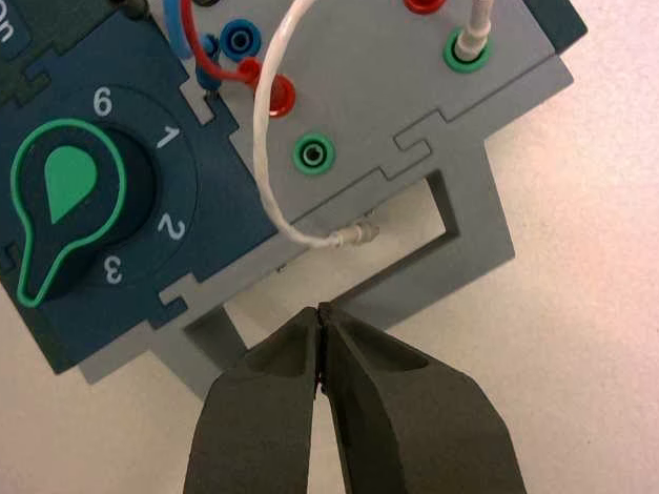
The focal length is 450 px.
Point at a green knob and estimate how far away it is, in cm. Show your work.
Location: (64, 214)
Opposite edges: (18, 215), (149, 206)
Apparent span = √((149 − 18)² + (215 − 206)²) = 131 px
True span ≈ 4.2 cm
Distance = focal length × true span ÷ apparent span = 450 × 4.2 ÷ 131 = 14.4 cm
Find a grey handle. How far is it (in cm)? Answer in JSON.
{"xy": [471, 243], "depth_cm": 14.4}
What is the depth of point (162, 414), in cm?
26.3
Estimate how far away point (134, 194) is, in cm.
15.0
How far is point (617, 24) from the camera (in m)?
0.201
